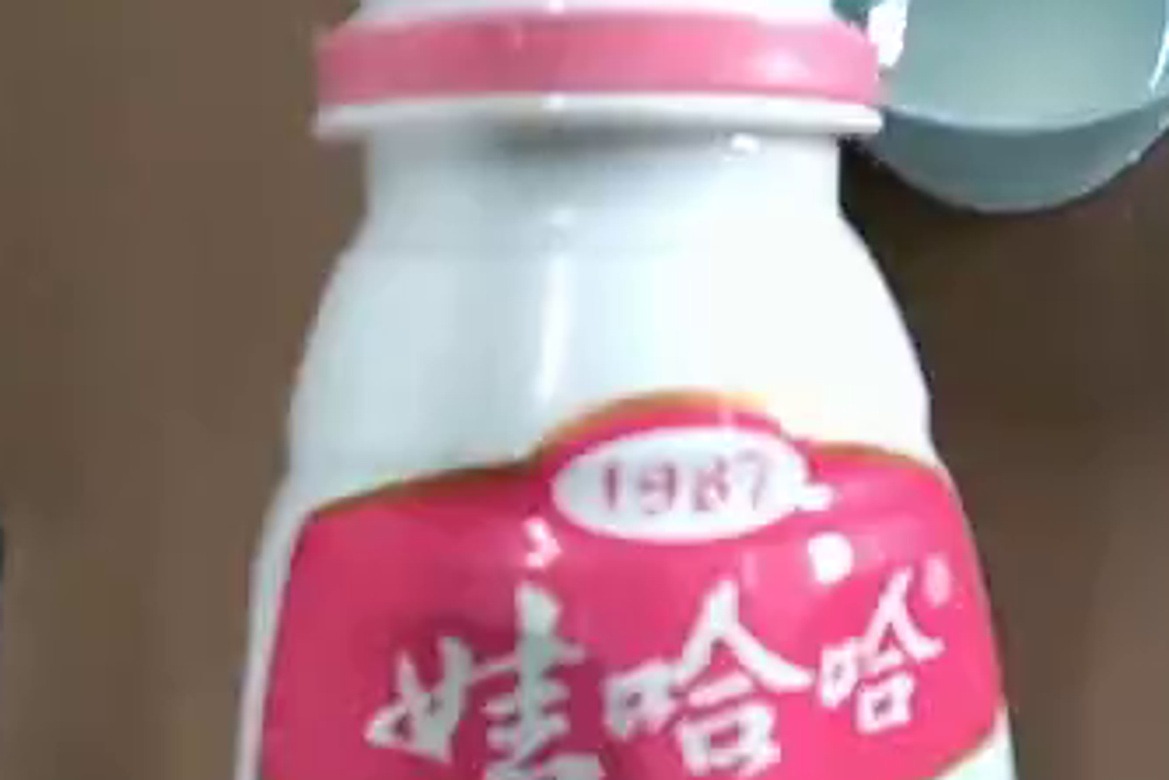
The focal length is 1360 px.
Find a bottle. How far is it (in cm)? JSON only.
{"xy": [628, 648], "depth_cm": 7.4}
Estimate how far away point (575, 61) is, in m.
0.079
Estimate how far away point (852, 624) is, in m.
0.079
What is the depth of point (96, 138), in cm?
26.5
